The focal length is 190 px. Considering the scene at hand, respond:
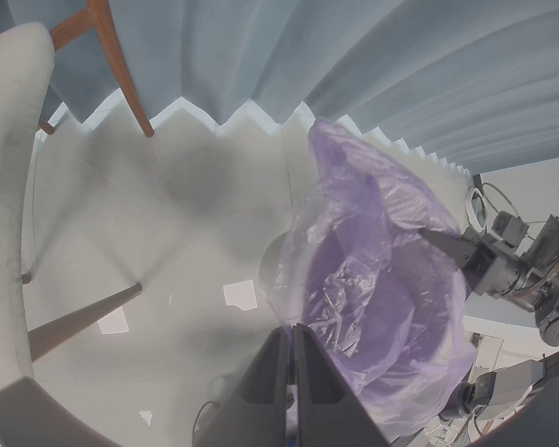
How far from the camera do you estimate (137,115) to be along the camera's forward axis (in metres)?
0.34

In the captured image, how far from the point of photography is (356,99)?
463 millimetres

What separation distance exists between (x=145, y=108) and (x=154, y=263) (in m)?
0.38

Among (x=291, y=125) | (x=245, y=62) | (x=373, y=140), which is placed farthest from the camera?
(x=373, y=140)

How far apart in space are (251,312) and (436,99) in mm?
882

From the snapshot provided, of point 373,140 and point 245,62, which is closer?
point 245,62

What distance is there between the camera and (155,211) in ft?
1.49

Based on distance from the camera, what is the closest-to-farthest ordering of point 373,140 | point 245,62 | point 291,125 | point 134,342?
point 245,62
point 134,342
point 291,125
point 373,140

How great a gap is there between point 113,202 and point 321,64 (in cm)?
59.4

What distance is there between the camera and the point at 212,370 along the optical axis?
470 mm

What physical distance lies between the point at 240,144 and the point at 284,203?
0.22m

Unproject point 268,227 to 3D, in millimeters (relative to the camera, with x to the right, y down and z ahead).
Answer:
(-31, 12, 568)

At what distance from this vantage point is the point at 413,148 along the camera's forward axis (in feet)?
2.94

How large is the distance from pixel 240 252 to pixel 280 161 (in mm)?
304

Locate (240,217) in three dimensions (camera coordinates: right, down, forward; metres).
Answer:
(-0.109, -0.017, 0.539)

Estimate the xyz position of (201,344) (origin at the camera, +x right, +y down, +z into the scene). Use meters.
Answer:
(-0.223, 0.340, 0.470)

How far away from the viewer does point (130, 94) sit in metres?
0.27

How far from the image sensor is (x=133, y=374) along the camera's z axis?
1.252ft

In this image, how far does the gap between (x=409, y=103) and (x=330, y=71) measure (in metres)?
0.28

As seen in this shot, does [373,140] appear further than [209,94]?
Yes

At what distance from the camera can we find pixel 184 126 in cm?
48.8

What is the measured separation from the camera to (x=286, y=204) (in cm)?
60.3

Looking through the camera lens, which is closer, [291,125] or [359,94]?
[359,94]
